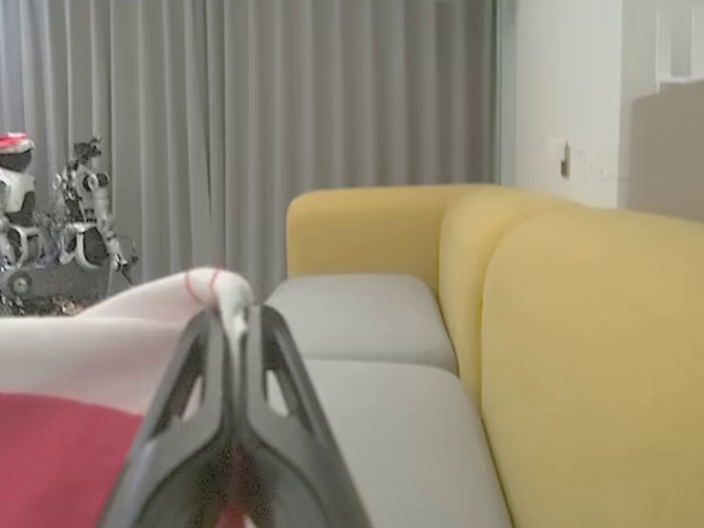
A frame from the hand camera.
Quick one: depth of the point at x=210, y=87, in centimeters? 365.6 centimeters.
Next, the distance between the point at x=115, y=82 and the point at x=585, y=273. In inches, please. 134.0 inches.
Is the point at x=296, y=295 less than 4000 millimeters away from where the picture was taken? Yes.
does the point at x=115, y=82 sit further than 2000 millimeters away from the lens Yes.
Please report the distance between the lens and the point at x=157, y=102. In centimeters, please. 367.8 centimeters.
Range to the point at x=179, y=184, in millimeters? 3722 millimeters.
